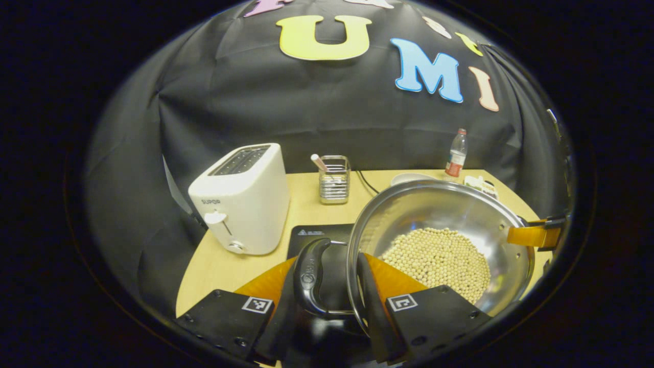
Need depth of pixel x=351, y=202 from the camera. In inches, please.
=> 16.9 inches
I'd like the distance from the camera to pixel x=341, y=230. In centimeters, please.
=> 27.1 centimeters
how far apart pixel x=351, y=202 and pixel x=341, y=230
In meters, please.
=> 0.167 meters
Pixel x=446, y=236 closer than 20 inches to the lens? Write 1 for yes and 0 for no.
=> 1
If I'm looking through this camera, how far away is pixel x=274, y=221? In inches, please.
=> 11.2 inches
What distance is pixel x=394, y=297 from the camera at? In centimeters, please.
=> 6.1 centimeters
